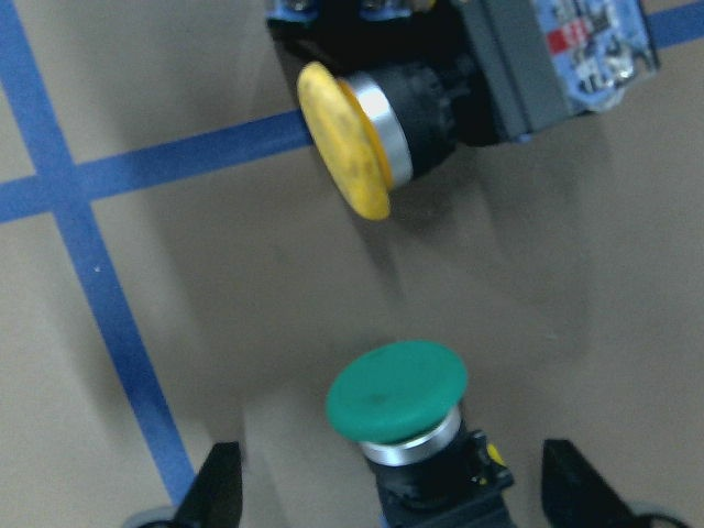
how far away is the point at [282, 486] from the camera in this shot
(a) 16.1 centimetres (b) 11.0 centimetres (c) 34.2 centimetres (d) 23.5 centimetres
a

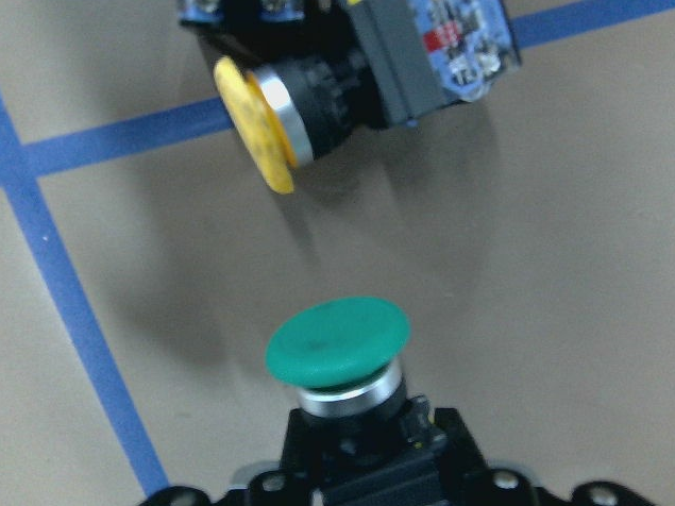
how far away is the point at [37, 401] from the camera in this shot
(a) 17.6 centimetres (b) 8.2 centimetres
a

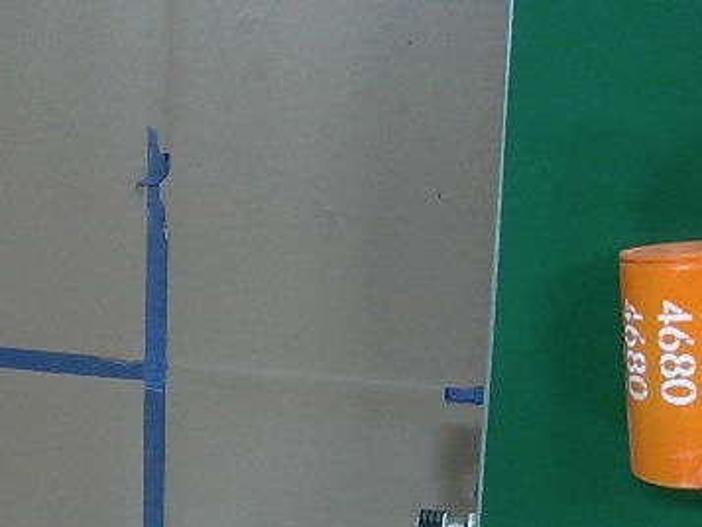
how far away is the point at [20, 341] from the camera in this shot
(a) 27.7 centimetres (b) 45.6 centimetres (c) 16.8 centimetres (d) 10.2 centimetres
b

